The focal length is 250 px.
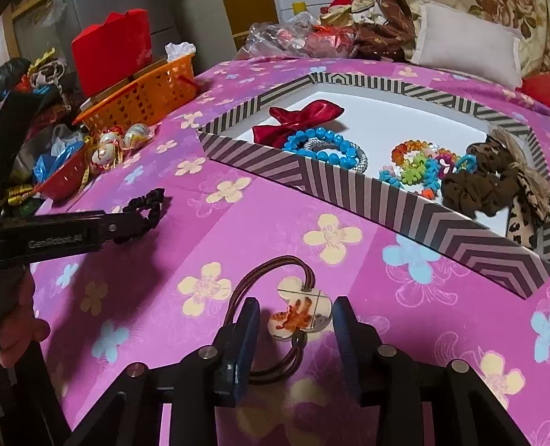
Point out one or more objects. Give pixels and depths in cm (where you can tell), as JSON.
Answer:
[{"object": "striped box", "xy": [370, 189], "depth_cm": 13.9}, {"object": "white pillow", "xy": [466, 47]}, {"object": "blue bead bracelet", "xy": [322, 145]}, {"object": "red bow", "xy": [302, 119], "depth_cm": 24.7}, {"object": "flower charm", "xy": [300, 309], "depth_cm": 12.4}]

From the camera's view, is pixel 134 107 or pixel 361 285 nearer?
pixel 361 285

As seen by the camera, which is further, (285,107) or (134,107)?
(134,107)

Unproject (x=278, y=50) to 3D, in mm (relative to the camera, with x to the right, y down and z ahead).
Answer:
(2, -621, 731)

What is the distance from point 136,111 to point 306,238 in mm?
493

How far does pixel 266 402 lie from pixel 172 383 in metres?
0.060

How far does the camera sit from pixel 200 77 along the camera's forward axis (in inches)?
25.29

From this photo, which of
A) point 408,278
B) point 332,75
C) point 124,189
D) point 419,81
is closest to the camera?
point 408,278

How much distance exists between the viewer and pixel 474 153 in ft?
0.560

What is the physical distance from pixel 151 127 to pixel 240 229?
35.8 cm

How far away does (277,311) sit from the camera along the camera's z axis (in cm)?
13.2

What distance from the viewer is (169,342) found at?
5.16 inches

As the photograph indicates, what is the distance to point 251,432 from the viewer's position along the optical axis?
8.7cm

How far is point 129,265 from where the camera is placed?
0.187 m

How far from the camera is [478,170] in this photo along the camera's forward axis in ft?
0.488

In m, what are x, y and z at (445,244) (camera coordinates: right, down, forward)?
(0.100, 0.011, 0.121)

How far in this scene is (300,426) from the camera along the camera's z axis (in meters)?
0.086

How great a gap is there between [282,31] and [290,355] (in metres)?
1.062
